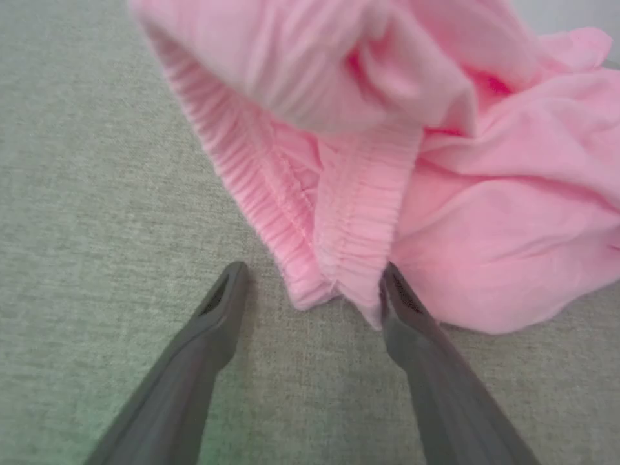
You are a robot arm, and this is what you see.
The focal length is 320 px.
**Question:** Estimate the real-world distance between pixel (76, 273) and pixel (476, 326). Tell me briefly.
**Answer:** A straight line from pixel (76, 273) to pixel (476, 326) would be 4.9 inches long.

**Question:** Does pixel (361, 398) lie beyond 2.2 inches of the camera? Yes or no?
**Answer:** Yes

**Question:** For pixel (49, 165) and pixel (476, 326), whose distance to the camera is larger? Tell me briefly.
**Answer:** Looking at pixel (49, 165) and pixel (476, 326), the one further back is pixel (49, 165).

